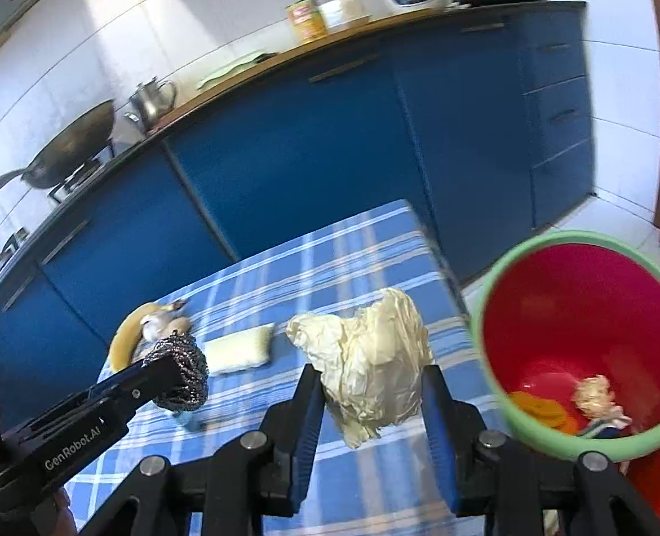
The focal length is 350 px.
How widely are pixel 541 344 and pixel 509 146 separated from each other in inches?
25.02

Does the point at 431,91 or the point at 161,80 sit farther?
the point at 161,80

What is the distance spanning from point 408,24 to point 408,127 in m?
0.241

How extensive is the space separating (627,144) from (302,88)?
1.091m

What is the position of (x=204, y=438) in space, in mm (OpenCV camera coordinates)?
(-128, 165, 297)

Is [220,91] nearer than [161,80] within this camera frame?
Yes

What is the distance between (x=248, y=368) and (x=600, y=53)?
4.257 feet

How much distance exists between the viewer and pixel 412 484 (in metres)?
0.195

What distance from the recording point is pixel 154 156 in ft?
1.857

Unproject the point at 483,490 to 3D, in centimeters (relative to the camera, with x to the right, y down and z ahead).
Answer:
(3.1, 4.7, 5.7)

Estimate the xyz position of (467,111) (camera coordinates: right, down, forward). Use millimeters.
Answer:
(323, -388, 735)

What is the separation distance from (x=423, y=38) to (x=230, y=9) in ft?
2.181

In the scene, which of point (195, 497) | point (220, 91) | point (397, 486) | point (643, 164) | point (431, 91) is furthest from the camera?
point (643, 164)

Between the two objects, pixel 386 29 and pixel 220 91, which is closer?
pixel 220 91

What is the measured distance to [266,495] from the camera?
62mm

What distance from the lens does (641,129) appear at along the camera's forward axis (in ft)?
2.363

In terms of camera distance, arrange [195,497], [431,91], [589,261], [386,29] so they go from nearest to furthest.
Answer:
1. [195,497]
2. [589,261]
3. [386,29]
4. [431,91]

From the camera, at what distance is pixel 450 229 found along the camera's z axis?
885mm

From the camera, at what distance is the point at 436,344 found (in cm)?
27.7

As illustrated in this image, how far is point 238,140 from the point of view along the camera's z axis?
1.995 feet

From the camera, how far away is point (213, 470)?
6.3 centimetres

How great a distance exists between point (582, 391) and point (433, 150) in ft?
1.994

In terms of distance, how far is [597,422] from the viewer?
1.004 feet
